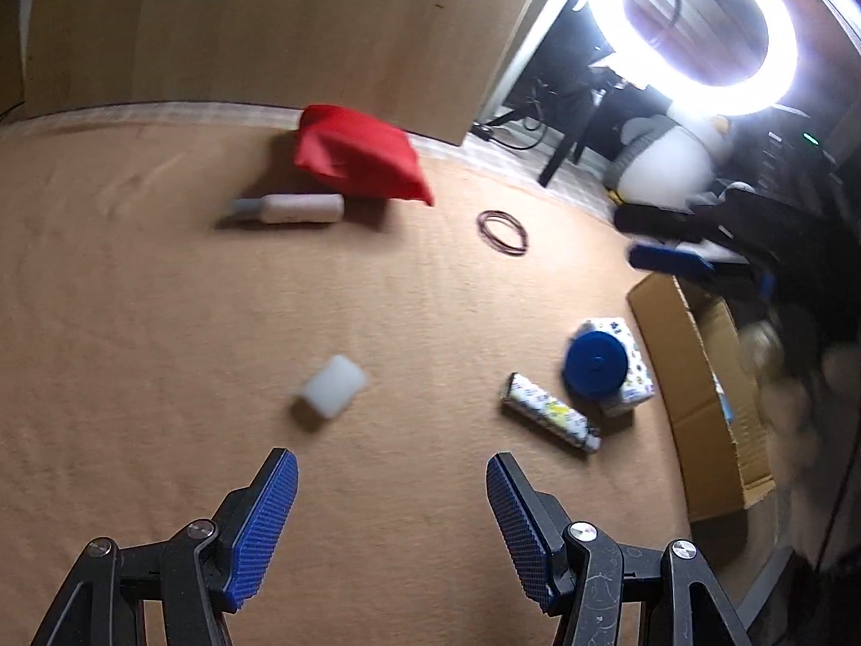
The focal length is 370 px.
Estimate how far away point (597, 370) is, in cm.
23.6
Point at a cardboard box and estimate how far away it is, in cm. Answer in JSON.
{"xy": [687, 328], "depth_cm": 26.6}
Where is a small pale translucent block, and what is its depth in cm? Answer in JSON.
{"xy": [331, 391], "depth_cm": 18.1}
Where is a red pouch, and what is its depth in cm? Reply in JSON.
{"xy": [354, 153], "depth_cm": 22.7}
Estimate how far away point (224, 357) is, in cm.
18.1
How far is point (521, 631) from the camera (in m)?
0.159
